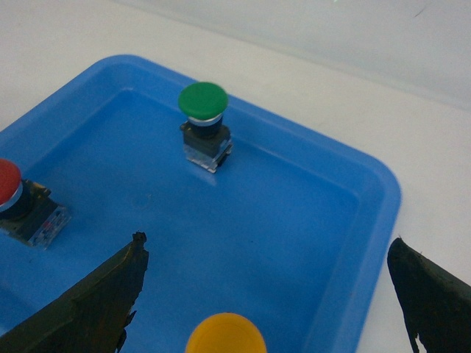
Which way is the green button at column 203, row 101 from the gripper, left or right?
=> Left.
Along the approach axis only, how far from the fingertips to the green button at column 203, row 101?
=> 5.5 inches.
